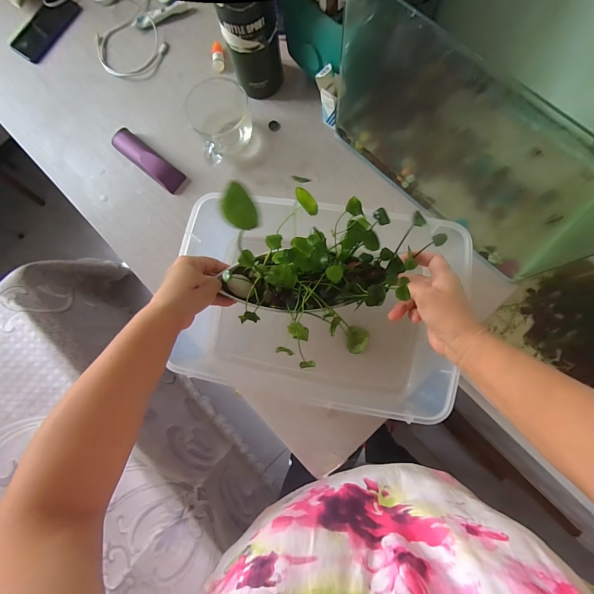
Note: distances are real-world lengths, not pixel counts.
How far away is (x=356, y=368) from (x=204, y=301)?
272mm

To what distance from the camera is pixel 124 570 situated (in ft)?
2.28

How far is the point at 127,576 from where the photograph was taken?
0.69 meters

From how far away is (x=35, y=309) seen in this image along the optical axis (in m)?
0.89

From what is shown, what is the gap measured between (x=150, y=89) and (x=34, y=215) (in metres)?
1.36

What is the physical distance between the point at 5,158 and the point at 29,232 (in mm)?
334

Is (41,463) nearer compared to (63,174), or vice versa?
(41,463)

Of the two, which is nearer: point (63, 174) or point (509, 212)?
point (509, 212)

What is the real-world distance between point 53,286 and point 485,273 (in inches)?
49.37

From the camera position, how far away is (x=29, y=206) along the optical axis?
1.47 meters

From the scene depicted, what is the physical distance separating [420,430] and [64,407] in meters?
1.17

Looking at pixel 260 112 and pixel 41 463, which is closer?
pixel 41 463

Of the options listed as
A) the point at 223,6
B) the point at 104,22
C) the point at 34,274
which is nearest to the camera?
the point at 223,6

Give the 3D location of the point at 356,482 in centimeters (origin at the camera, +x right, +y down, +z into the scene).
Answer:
(5.8, 18.5, 29.5)

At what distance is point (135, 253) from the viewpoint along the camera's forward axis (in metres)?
0.54

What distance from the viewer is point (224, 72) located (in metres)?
0.59

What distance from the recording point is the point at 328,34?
43.9 centimetres

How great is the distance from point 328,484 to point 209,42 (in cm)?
78.5

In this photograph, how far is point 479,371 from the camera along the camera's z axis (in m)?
0.30

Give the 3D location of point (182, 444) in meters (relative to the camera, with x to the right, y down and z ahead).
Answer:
(-0.351, 0.449, 0.890)

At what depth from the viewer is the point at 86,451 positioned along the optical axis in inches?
9.37

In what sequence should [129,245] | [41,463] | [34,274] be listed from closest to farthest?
1. [41,463]
2. [129,245]
3. [34,274]

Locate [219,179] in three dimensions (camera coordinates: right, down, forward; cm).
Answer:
(-14.4, -21.5, 55.1)
